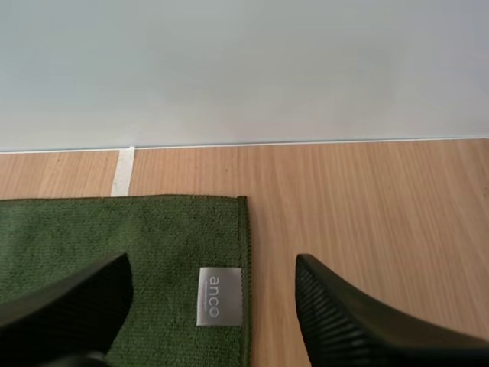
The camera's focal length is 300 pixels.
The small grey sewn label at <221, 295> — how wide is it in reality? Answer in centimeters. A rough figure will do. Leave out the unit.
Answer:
3
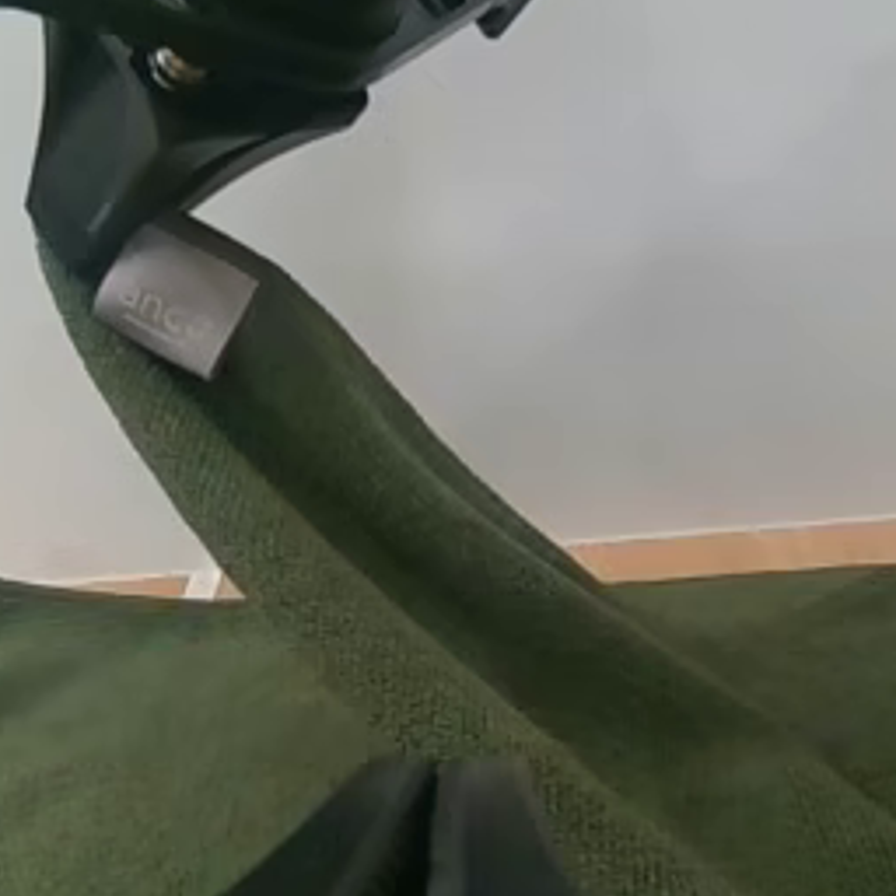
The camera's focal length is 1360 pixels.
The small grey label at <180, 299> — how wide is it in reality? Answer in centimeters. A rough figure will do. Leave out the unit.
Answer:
3
